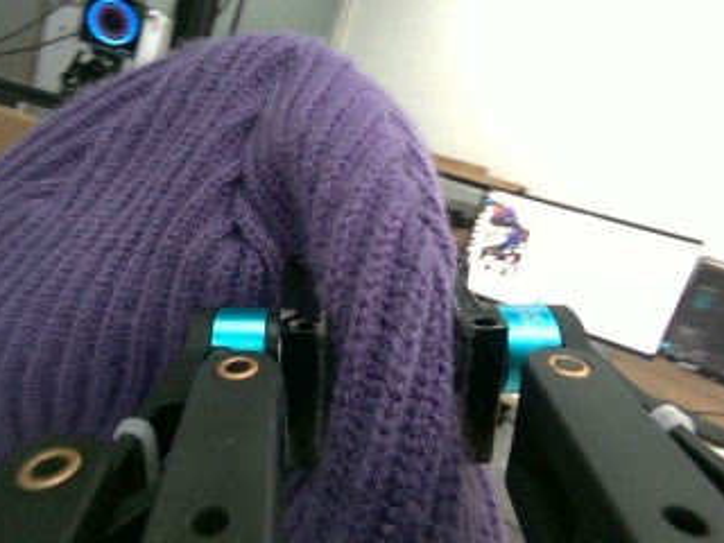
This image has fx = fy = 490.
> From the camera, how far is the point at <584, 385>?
6.9 cm
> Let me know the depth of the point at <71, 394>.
10.5 cm
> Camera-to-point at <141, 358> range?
10.7 cm
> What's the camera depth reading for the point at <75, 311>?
10.8 cm
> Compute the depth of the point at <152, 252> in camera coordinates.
11.4 cm
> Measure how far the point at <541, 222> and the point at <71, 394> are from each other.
161.9 cm
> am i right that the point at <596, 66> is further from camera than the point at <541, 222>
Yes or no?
yes
